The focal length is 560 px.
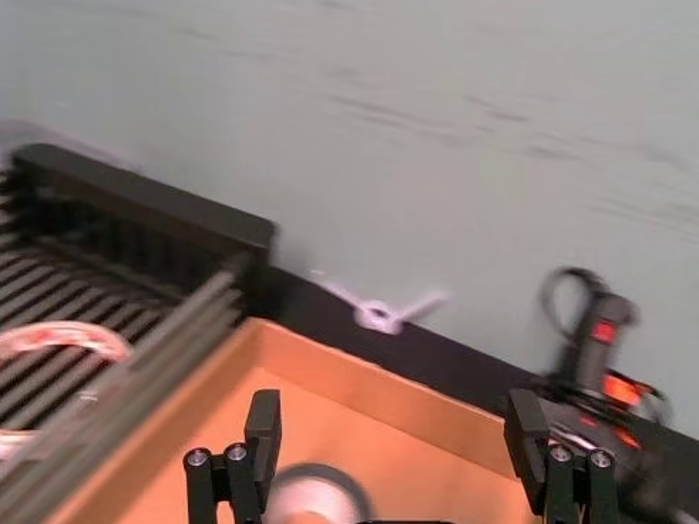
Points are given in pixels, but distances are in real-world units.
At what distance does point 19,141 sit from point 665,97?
0.520 meters

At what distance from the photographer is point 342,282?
1.508 feet

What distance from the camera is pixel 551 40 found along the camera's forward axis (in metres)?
0.301

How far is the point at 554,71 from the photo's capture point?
12.12 inches

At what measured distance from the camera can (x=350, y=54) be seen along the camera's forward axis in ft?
1.197

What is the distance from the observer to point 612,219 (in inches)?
12.98

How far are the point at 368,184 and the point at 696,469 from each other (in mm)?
287

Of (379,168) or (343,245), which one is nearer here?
(379,168)

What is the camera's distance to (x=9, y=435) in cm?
29.9

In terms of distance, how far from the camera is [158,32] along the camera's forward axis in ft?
1.438

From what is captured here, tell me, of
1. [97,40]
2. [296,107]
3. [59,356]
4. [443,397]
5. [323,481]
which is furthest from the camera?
[97,40]

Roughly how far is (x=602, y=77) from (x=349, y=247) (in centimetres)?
21.8

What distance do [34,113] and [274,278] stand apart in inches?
12.11

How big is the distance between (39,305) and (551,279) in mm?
347

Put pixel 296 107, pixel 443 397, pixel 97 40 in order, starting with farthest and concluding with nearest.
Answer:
1. pixel 97 40
2. pixel 296 107
3. pixel 443 397

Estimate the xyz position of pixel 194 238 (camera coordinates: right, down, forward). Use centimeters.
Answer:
(-10.0, -1.5, 36.8)

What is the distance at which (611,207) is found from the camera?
1.072ft

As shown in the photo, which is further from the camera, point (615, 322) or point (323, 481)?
point (615, 322)

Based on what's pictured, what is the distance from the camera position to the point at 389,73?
0.357 metres

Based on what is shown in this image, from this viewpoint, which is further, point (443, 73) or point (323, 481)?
point (443, 73)

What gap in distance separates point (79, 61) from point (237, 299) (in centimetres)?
30.1

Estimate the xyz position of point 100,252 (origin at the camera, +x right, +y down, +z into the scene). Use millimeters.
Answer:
(-188, -7, 431)

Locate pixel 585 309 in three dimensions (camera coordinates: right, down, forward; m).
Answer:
(0.151, 0.031, 0.353)
